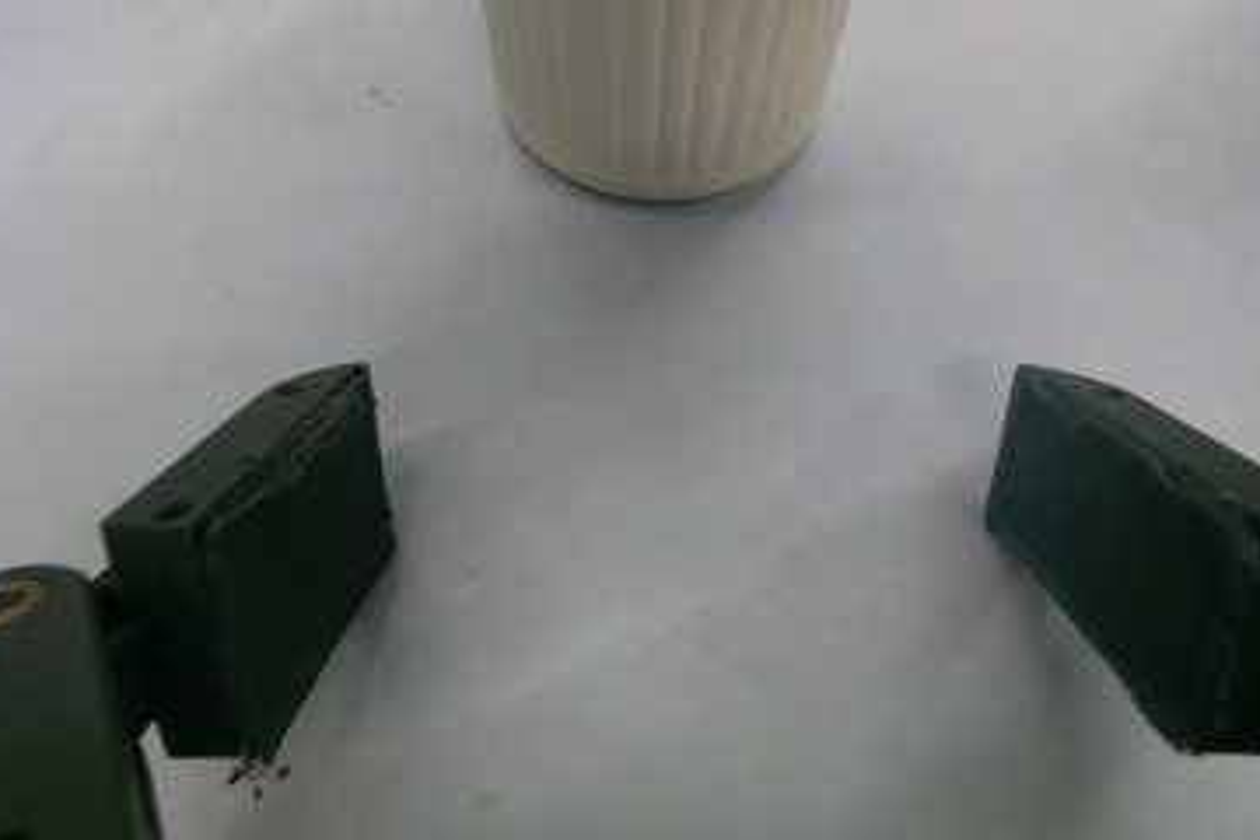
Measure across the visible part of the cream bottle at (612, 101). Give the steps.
True size ≈ 5.1 cm
Opposite edges: (498, 101), (820, 101)
Apparent size = 820 - 498 = 322 px
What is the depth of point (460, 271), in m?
0.119
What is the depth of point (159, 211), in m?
0.122
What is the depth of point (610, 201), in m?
0.124
